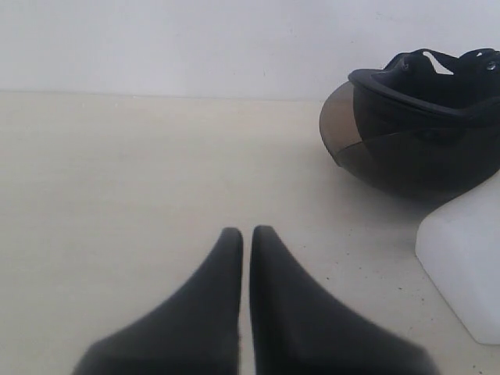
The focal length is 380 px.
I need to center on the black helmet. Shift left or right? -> Right.
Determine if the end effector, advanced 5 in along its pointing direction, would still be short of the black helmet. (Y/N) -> Y.
